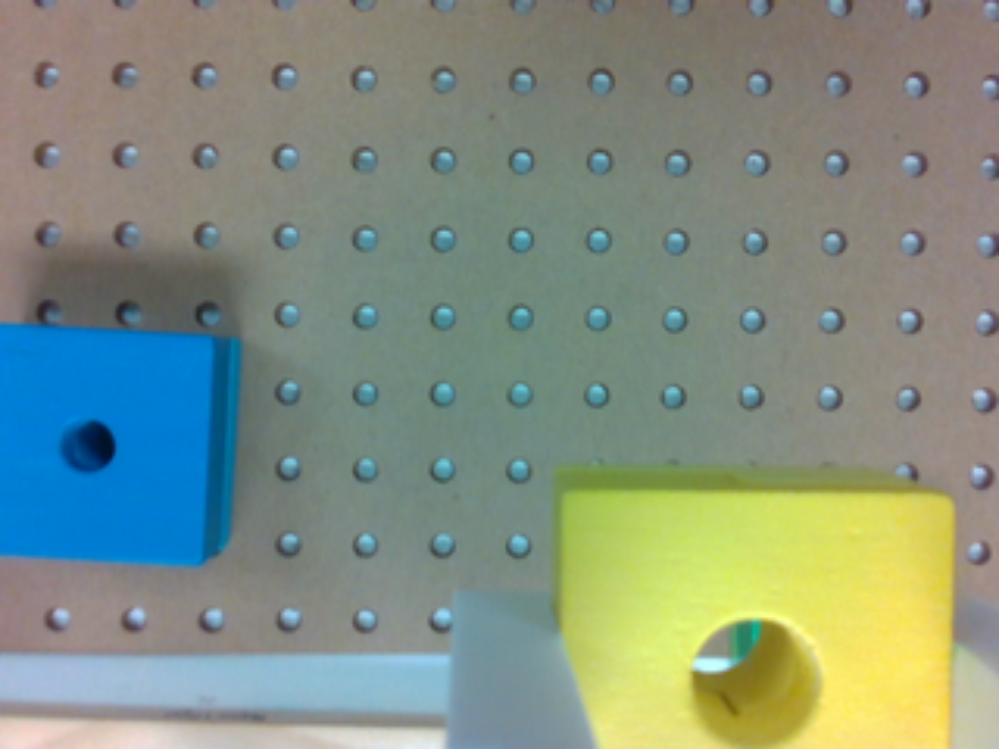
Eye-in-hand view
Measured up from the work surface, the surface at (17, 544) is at 0.030 meters.
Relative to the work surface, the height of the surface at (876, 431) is 0.000 meters.
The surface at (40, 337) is 0.030 meters above the work surface.
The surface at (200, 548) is 0.028 meters above the work surface.
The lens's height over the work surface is 0.303 meters.
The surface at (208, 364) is 0.029 meters above the work surface.
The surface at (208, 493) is 0.024 meters above the work surface.
